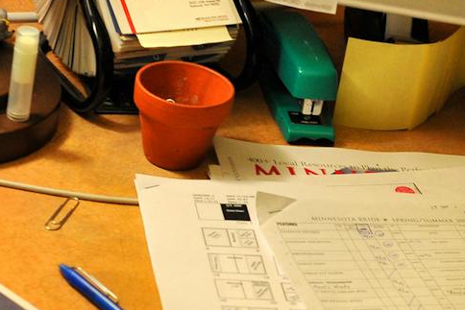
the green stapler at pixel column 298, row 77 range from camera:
129.7 cm
